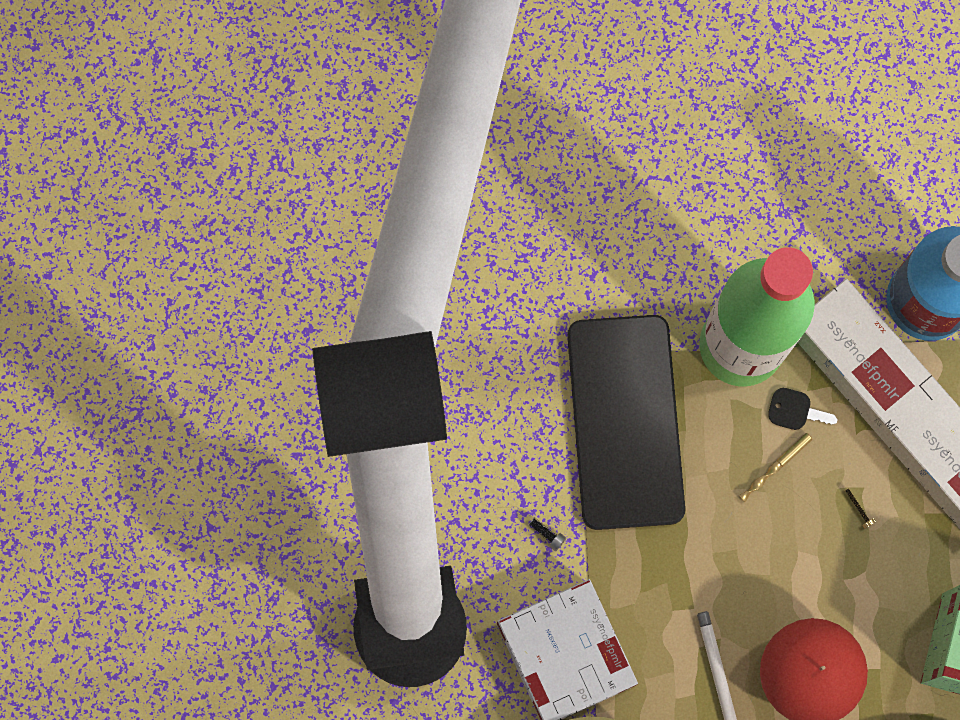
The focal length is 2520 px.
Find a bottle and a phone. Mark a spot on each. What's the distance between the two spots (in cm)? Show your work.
Bottle: at (758, 318), depth: about 159.4 cm
Phone: at (626, 422), depth: about 174.1 cm
Difference across the image: about 10.2 cm
Depth difference = 174.1 - 159.4 = 14.7 cm
Total distance = sqrt(difference across the image^2 + depth difference^2) = sqrt(10.2^2 + 14.7^2) = 17.9 cm
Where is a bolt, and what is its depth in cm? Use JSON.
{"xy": [548, 534], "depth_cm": 172.7}
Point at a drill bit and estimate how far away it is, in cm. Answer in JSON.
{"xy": [778, 464], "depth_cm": 174.1}
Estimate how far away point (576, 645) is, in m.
1.692
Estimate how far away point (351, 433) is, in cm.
129.5
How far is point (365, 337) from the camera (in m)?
1.319
